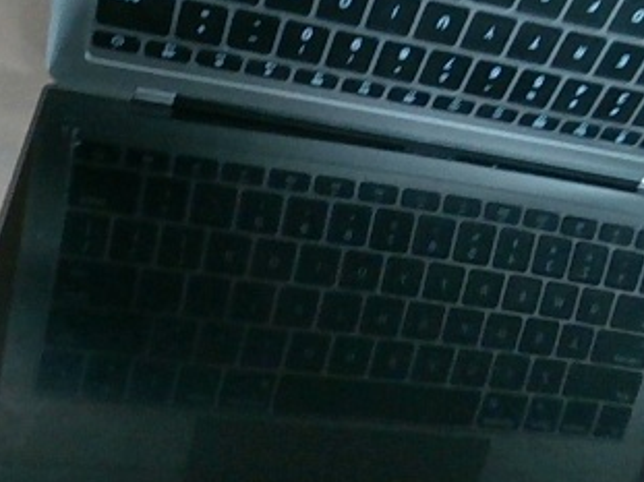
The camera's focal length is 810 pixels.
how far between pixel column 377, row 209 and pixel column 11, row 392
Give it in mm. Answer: About 155 mm.
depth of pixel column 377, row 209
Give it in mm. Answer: About 281 mm.
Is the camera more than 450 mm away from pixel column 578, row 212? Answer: No.
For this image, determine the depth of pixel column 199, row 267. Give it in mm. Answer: About 217 mm.
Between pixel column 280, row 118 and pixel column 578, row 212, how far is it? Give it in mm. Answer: About 123 mm.
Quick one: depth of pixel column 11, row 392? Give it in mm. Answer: About 155 mm.
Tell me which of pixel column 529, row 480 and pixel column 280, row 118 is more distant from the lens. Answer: Pixel column 280, row 118.
